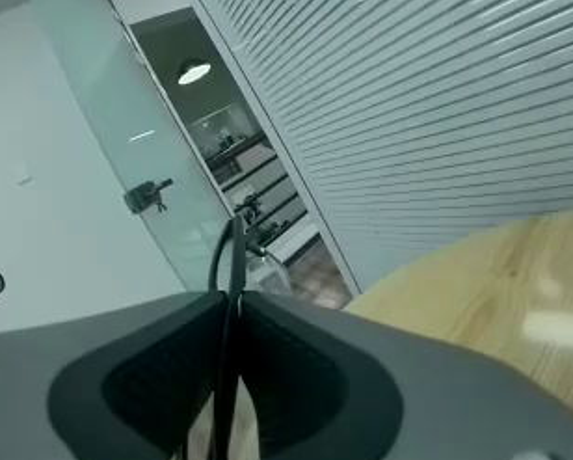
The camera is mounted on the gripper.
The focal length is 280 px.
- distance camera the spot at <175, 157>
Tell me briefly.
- 126.0 centimetres, roughly.
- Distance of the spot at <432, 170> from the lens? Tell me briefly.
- 53.5 centimetres or so.
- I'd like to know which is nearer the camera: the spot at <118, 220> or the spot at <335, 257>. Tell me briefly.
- Closer: the spot at <335, 257>
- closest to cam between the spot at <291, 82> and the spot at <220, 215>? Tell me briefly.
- Looks like the spot at <291, 82>.
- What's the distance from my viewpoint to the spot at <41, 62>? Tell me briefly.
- Roughly 100.4 centimetres from the viewpoint.
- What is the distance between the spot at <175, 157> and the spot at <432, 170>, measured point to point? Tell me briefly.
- 112.7 centimetres or so.
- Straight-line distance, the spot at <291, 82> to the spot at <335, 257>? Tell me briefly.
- That's roughly 59.6 centimetres.
